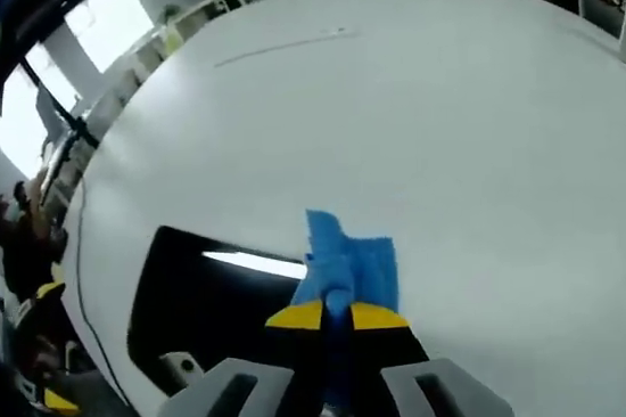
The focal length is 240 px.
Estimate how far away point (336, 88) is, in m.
0.251
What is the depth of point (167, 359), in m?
0.139
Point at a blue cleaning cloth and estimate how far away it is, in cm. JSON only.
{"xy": [351, 269], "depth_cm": 10.7}
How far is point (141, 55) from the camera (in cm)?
260.9
